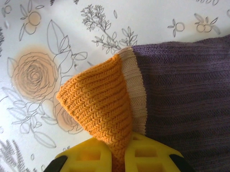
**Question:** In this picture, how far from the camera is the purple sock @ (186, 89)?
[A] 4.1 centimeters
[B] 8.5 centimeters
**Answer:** B

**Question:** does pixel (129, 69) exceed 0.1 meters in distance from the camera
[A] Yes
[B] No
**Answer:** B

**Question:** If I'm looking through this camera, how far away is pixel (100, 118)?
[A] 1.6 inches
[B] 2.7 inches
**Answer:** B

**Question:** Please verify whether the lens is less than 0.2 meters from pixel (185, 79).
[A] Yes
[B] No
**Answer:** A

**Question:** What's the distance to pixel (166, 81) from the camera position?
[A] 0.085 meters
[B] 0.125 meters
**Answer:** A

